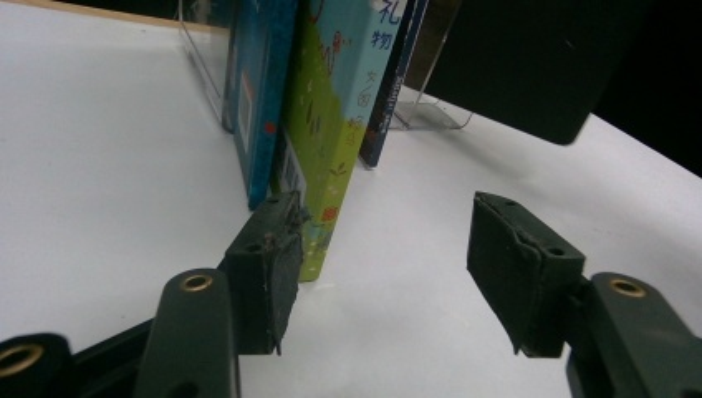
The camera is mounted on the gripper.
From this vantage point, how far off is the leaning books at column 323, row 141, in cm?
around 12.7 centimetres
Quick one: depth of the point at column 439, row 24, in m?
around 0.271 metres
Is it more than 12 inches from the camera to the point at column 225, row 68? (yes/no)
no
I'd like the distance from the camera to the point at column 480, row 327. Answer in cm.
around 17.8 centimetres
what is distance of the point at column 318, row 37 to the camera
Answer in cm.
around 12.5 centimetres
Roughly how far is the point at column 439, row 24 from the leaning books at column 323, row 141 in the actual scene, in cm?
around 19.9 centimetres
